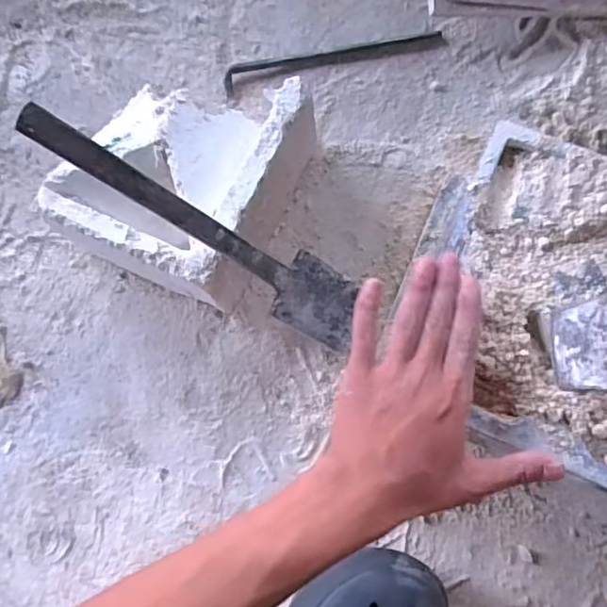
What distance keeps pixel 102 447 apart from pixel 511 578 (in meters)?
0.38

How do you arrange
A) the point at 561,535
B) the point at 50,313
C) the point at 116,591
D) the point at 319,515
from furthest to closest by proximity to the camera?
the point at 50,313 → the point at 561,535 → the point at 319,515 → the point at 116,591

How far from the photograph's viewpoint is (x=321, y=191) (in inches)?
22.50

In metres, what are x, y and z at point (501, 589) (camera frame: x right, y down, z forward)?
(0.169, 0.243, 0.487)

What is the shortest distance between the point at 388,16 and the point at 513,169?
27.3 cm

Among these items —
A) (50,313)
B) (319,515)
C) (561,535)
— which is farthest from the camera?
(50,313)

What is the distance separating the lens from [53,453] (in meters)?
0.53

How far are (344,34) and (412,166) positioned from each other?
0.16 meters

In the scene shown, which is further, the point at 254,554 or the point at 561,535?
the point at 561,535

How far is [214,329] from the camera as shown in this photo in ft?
1.78

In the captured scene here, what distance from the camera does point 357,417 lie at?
1.189 feet

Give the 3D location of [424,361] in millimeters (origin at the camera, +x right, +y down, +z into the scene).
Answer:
(80, 38, 379)

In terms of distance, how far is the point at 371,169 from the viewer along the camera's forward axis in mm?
577

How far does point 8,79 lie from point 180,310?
34.4 centimetres

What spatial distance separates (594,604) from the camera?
0.48 meters

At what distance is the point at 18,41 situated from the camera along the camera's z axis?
649 millimetres

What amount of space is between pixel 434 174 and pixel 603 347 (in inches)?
11.56

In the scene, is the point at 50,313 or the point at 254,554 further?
the point at 50,313

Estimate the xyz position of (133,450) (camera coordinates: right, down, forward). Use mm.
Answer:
(-154, 133, 521)

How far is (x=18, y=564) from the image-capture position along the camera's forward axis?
504 mm

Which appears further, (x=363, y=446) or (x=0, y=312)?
(x=0, y=312)

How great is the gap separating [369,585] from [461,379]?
7.24 inches

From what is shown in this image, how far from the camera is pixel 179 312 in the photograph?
548mm
